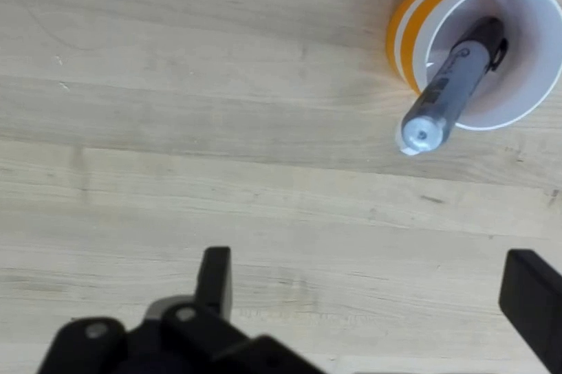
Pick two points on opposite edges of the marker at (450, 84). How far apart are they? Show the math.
Actual size ≈ 2.1 cm
Edge pixels: (435, 74), (471, 99)
Size in the image = √((471 - 435)² + (99 - 74)²) = 44 px
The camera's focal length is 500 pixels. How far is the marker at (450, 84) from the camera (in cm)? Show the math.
Depth = focal length × actual size / size in the image = 500 × 2.1 / 44 = 23.9 cm
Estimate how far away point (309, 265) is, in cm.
39.3
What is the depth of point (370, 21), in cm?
31.5
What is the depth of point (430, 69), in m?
0.270
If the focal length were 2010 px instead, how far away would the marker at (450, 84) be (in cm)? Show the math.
Depth = focal length × actual size / size in the image = 2010 × 2.1 / 44 = 95.9 cm
